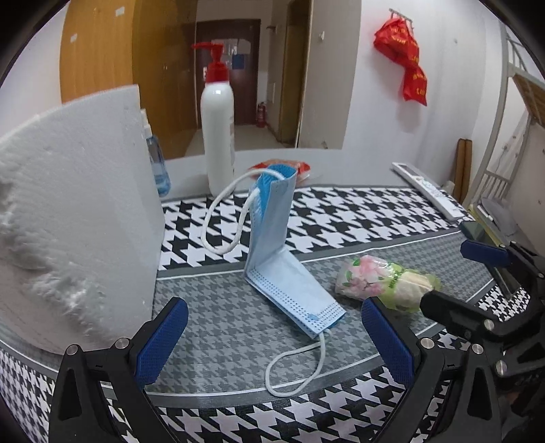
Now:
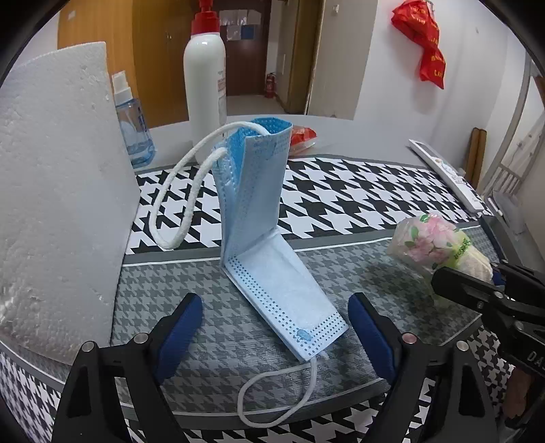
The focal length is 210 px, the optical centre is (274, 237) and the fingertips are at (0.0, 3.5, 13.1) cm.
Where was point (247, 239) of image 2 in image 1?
[263, 254]
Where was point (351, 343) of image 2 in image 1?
[349, 327]
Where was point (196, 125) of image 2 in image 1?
[212, 163]
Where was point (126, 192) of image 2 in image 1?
[156, 219]
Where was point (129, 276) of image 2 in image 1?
[164, 287]
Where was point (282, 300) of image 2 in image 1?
[294, 295]
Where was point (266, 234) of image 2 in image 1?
[277, 250]
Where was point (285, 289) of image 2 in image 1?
[295, 287]
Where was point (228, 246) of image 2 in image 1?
[250, 260]
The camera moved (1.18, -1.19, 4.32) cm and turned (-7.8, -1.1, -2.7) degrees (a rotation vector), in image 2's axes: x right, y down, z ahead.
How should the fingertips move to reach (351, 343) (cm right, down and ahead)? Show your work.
Match in image 1: (349, 327)
Lens distortion: noticeable, but triangulation still works here
With the camera's turn undone = (349, 327) rotated by (7.8, 1.1, 2.7) degrees = (346, 299)
Parallax in y = 299 - 343 = -44 px
Pixels from centre = 299 - 237 = 62 px
Depth = (focal length * move down - pixels from centre * move ahead) / parallax = (210 * (-1.19) - 62 * 4.32) / (-44) = (-249.9 - 267.84) / (-44) = -517.74 / (-44) = 11.8 cm
Right of the camera ~ 5.0 cm
Down from the camera ~ 6.9 cm
Offset = (right, down, depth) - fingertips = (5.0, 6.9, 11.8) - (0.0, 3.5, 13.1) = (5.0, 3.4, -1.3) cm
If I closed now, would that point be between the fingertips? no
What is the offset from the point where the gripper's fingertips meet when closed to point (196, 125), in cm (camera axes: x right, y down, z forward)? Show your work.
Match in image 1: (212, 163)
Lens distortion: too large to triangulate
Estimated depth ~ 17.3 cm
Right of the camera ~ -7.5 cm
Down from the camera ~ -10.9 cm
Offset = (right, down, depth) - fingertips = (-7.5, -10.9, 17.3) - (0.0, 3.5, 13.1) = (-7.5, -14.4, 4.2) cm
If I closed now, would that point be between the fingertips? no
